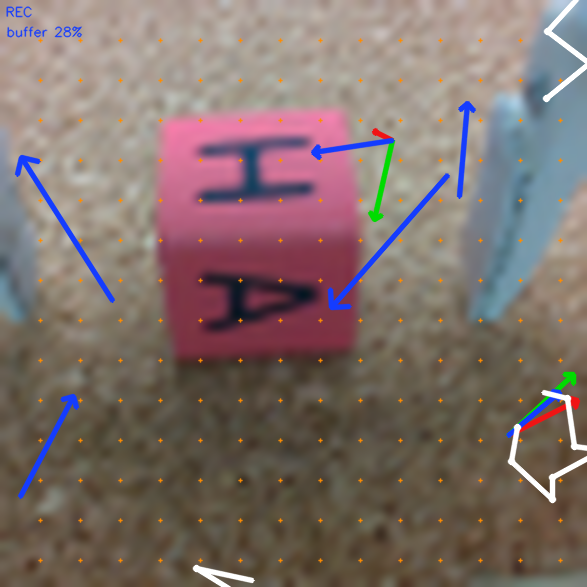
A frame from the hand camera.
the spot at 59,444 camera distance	17.7 centimetres
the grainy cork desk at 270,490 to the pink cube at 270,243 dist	4.4 centimetres
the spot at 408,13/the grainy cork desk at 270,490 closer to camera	The grainy cork desk at 270,490
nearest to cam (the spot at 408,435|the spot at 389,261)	The spot at 408,435
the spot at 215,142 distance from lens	17.8 centimetres
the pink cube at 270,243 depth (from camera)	16.5 centimetres
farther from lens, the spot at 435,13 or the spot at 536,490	The spot at 435,13
